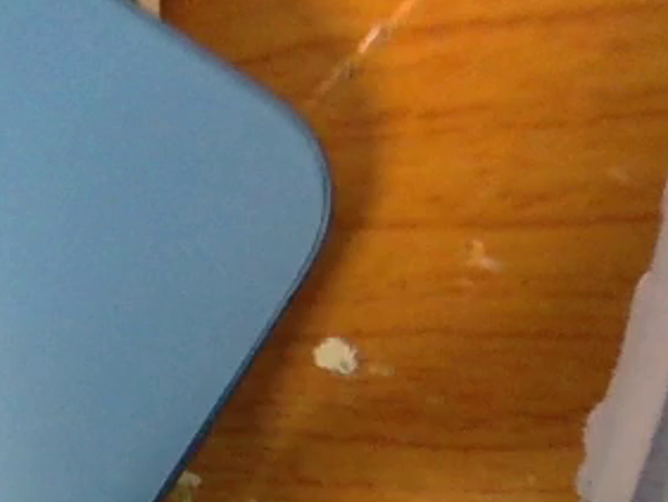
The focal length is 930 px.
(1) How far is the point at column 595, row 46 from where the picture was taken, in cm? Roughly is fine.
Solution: 9 cm
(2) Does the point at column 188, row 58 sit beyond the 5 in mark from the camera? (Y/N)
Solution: N
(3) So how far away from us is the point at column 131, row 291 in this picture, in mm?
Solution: 87 mm
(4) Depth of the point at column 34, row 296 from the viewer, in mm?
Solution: 86 mm
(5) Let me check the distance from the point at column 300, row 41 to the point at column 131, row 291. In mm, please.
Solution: 34 mm
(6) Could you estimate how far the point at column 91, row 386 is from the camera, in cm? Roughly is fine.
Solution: 9 cm
